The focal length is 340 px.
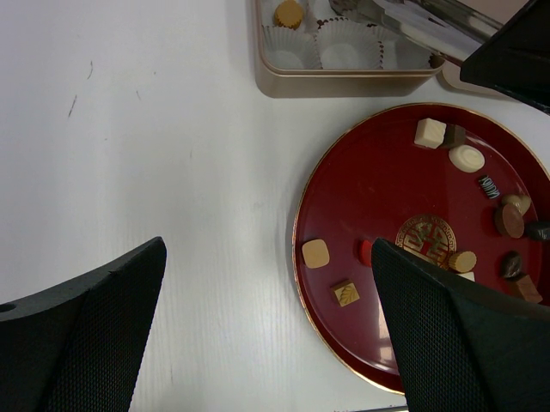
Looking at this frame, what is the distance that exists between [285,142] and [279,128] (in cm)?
1.7

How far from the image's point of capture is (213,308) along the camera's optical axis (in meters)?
0.337

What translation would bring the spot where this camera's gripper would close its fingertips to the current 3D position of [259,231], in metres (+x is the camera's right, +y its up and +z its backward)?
(-0.014, -0.006, -0.198)

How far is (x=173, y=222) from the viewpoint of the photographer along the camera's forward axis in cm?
33.8

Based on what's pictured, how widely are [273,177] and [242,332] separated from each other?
0.161m

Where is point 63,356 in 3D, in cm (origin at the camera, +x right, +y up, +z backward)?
(-4.9, -3.4, -7.6)

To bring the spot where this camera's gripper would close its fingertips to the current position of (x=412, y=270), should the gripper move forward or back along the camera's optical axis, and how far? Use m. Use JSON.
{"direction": "back", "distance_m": 0.041}

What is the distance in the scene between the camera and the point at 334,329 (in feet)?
1.134

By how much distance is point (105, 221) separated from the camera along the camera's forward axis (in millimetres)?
330

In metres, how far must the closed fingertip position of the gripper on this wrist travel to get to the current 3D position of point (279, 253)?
0.201

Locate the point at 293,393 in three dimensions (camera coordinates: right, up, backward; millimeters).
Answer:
(18, -189, -341)

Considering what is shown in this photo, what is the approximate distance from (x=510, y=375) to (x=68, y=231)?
0.360m

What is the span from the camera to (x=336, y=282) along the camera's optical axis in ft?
1.142

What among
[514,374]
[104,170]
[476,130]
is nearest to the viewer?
[514,374]

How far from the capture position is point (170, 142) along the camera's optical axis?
34.2 cm

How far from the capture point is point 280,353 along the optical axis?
342 mm

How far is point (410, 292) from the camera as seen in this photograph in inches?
4.33

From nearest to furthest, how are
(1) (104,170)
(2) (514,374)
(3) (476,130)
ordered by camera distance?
1. (2) (514,374)
2. (1) (104,170)
3. (3) (476,130)

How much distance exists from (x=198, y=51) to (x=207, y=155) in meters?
0.112

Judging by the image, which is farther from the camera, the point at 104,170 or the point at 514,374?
the point at 104,170

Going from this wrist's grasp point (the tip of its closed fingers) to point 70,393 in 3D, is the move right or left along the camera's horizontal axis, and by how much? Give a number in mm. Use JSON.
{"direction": "left", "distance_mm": 46}

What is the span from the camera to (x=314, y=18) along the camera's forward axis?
1.114ft

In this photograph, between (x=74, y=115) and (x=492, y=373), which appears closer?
(x=492, y=373)

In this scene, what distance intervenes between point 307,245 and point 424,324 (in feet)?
0.781

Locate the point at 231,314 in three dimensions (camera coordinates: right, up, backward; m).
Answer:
(-0.044, -0.107, -0.338)

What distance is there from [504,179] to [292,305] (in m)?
0.278

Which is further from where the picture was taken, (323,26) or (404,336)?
(323,26)
